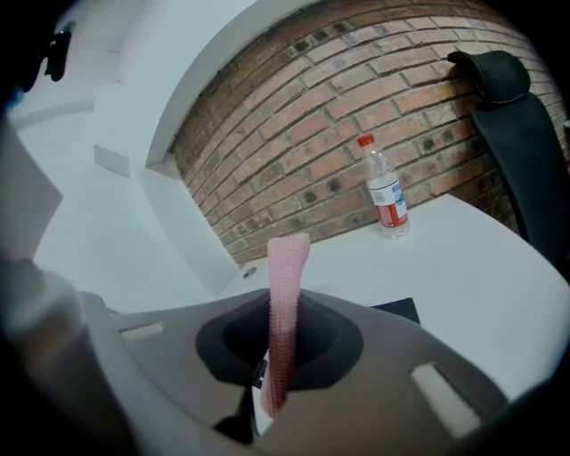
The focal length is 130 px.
Say which is more distant from the camera: pixel column 296, row 262 or pixel column 183, row 264. Reply in plain English.
As for pixel column 296, row 262 and pixel column 183, row 264, the farther away is pixel column 183, row 264.
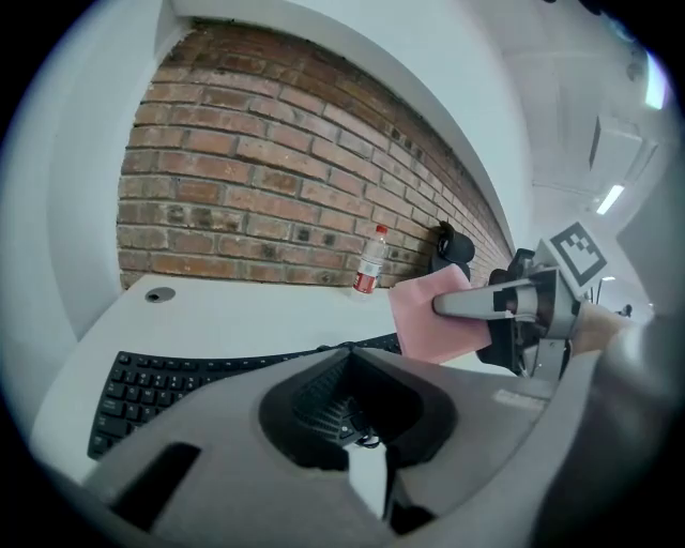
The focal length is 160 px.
Say which is more distant from the camera: pixel column 366, row 252 or pixel column 210, row 321. Reply in plain English.
As for pixel column 366, row 252 and pixel column 210, row 321, the farther away is pixel column 366, row 252.
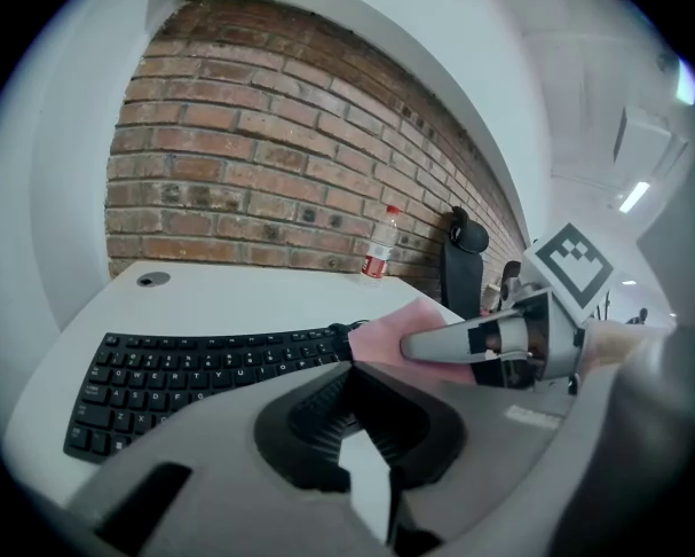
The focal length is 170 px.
Say which is more distant from the camera: pixel column 476, row 350 or the cloth at column 392, row 334. Reply in plain English.
As for pixel column 476, row 350 and the cloth at column 392, row 334, the farther away is the cloth at column 392, row 334.
